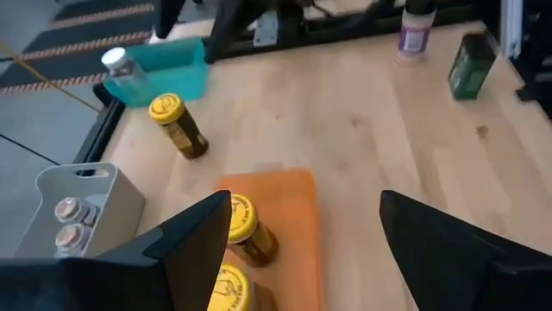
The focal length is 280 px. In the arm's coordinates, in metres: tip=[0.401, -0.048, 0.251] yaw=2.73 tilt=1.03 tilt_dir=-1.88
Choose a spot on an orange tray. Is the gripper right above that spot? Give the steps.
Orange tray: pixel (280, 191)
Going straight down, the gripper lands: below the picture
Gap right in the picture ≈ -0.046 m
Gap up in the picture ≈ 0.145 m
Picture right, in the arm's axes = (cos(yaw), sin(yaw)) = (cos(2.73), sin(2.73)) = (-0.916, 0.400)
Picture up, in the arm's axes = (-sin(yaw), cos(yaw)) = (-0.400, -0.916)
Move = gap right * picture right + gap up * picture up = -0.046 * (-0.916, 0.400) + 0.145 * (-0.400, -0.916) = (-0.016, -0.151) m
Goal = tip + move = (0.401, -0.048) + (-0.016, -0.151) = (0.385, -0.199) m
Length of the move = sqrt((-0.016)^2 + (-0.151)^2) = 0.152 m
Lined up (within 0.02 m)? 0.152 >= 0.02, so no
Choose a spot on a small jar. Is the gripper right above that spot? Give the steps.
Small jar: pixel (252, 240)
Going straight down, the gripper lands: below the picture
Gap right in the picture ≈ -0.067 m
Gap up in the picture ≈ 0.058 m
Picture right, in the arm's axes = (cos(yaw), sin(yaw)) = (cos(2.73), sin(2.73)) = (-0.916, 0.400)
Picture up, in the arm's axes = (-sin(yaw), cos(yaw)) = (-0.400, -0.916)
Move = gap right * picture right + gap up * picture up = -0.067 * (-0.916, 0.400) + 0.058 * (-0.400, -0.916) = (0.038, -0.080) m
Goal = tip + move = (0.401, -0.048) + (0.038, -0.080) = (0.439, -0.128) m
Length of the move = sqrt(0.038^2 + (-0.080)^2) = 0.089 m
Lined up (within 0.02 m)? 0.089 >= 0.02, so no
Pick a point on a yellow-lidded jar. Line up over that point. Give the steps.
Yellow-lidded jar: pixel (169, 112)
Going straight down, the gripper lands: below the picture
Gap right in the picture ≈ -0.187 m
Gap up in the picture ≈ 0.238 m
Picture right, in the arm's axes = (cos(yaw), sin(yaw)) = (cos(2.73), sin(2.73)) = (-0.916, 0.400)
Picture up, in the arm's axes = (-sin(yaw), cos(yaw)) = (-0.400, -0.916)
Move = gap right * picture right + gap up * picture up = -0.187 * (-0.916, 0.400) + 0.238 * (-0.400, -0.916) = (0.076, -0.293) m
Goal = tip + move = (0.401, -0.048) + (0.076, -0.293) = (0.477, -0.341) m
Length of the move = sqrt(0.076^2 + (-0.293)^2) = 0.303 m
Lined up already (within 0.02 m)? 0.303 >= 0.02, so no
